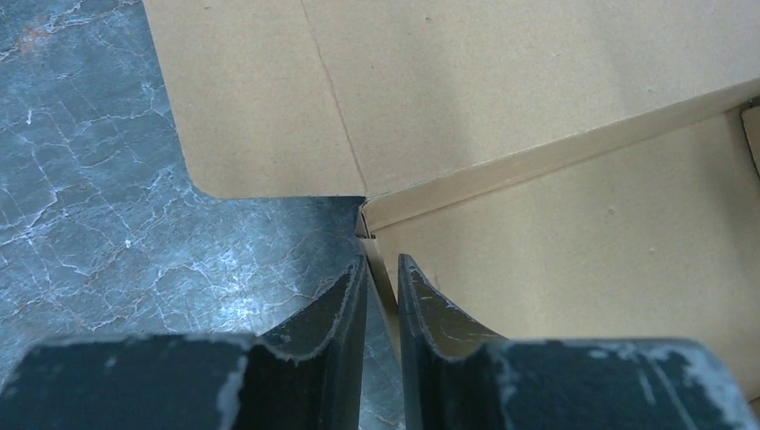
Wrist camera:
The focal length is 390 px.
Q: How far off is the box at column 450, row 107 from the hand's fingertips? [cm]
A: ~9.9 centimetres
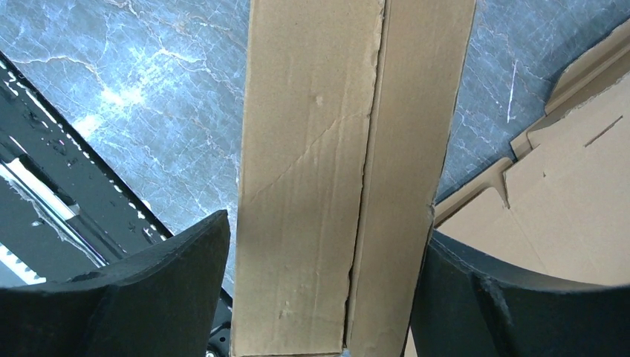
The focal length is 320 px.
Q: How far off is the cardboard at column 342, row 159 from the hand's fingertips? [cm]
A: ~5.2 centimetres
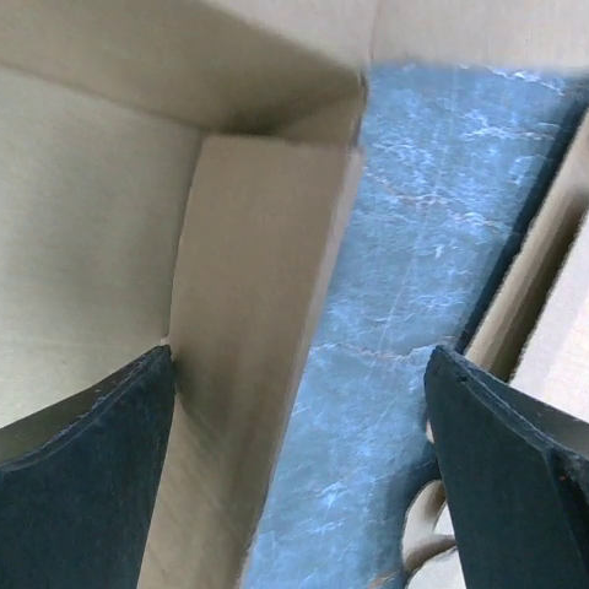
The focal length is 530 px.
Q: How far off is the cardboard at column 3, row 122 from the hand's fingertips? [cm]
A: ~9.7 centimetres
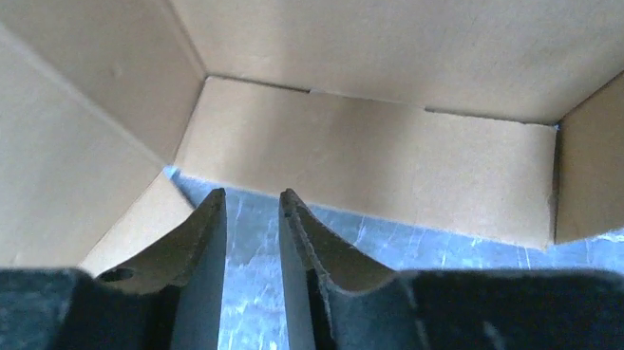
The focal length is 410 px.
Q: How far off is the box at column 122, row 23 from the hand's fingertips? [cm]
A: ~8.2 centimetres
